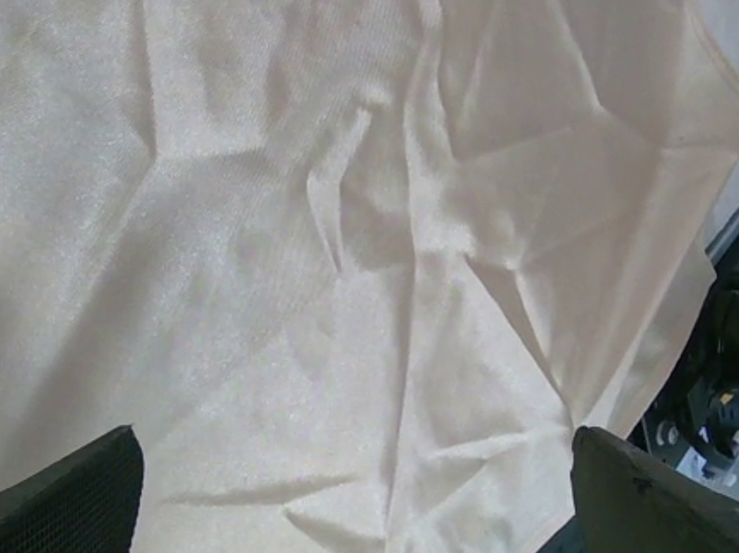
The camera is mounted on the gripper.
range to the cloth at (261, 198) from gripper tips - 86 mm.
